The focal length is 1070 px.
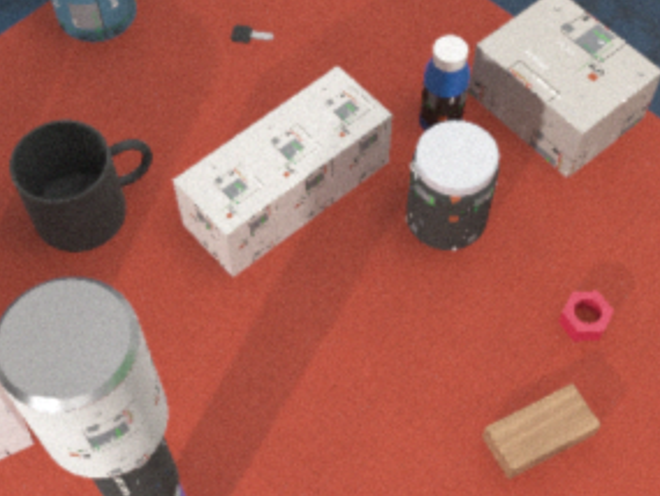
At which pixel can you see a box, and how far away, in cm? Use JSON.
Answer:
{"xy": [283, 170], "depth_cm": 93.8}

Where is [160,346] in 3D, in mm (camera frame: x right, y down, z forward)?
(-150, 87, 935)

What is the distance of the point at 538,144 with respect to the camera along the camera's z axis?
102.9cm

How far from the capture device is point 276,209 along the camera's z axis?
93.8 centimetres

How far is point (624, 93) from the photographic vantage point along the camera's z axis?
983mm

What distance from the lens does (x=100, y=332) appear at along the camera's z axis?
1.715ft

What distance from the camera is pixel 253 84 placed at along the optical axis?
3.549 ft

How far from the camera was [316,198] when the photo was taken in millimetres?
976

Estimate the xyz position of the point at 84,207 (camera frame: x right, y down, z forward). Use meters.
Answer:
(-0.215, -0.035, 0.928)

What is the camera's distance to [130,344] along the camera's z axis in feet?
1.707

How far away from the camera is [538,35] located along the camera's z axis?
3.340 feet
